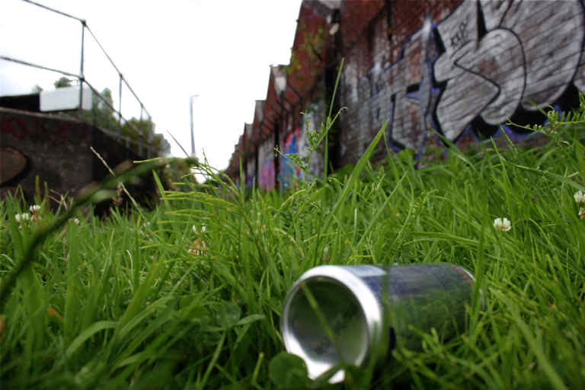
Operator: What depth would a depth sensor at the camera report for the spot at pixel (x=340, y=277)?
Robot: Approx. 18.8 cm.
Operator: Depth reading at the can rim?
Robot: Approx. 18.0 cm.
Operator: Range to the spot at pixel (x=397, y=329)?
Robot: Approx. 18.3 cm.
